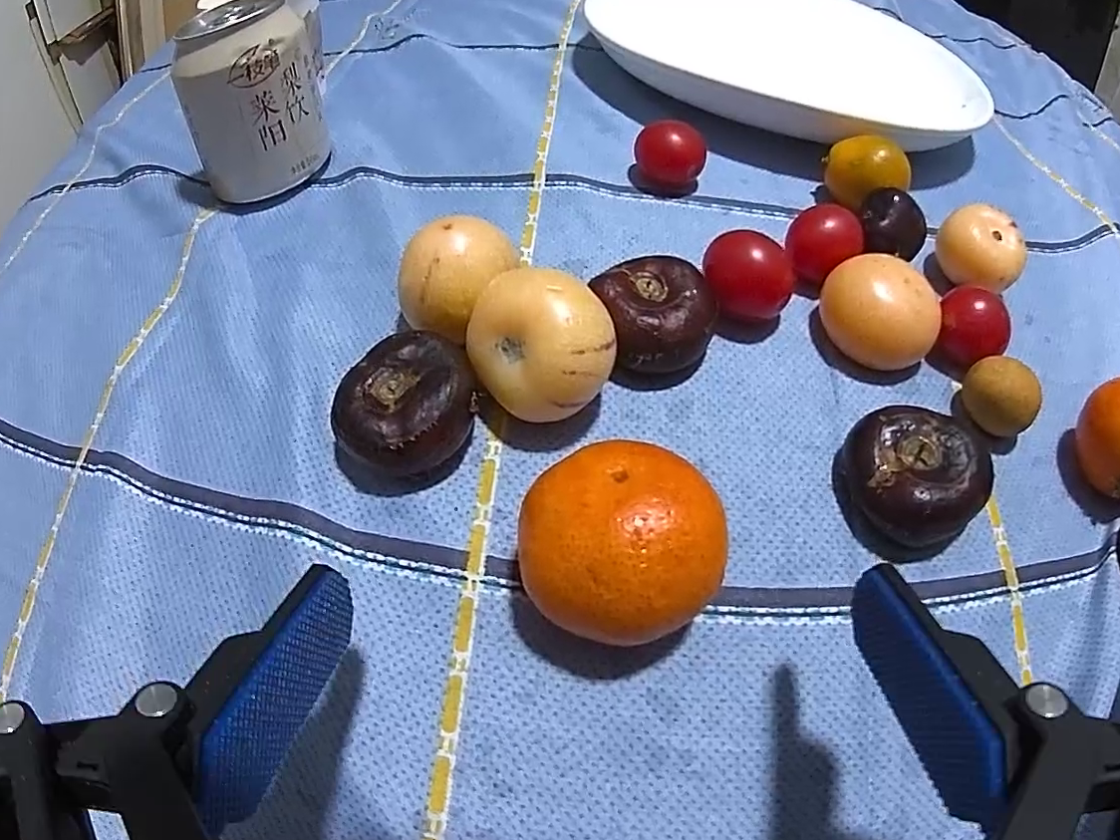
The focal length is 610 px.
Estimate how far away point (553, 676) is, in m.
0.14
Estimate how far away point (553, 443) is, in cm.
17.5
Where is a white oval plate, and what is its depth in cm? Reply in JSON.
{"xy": [783, 57], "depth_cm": 34.5}
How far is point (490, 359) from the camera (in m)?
0.16
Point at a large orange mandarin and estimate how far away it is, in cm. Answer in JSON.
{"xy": [622, 529], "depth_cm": 11.8}
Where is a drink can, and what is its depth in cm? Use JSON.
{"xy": [246, 75], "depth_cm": 19.2}
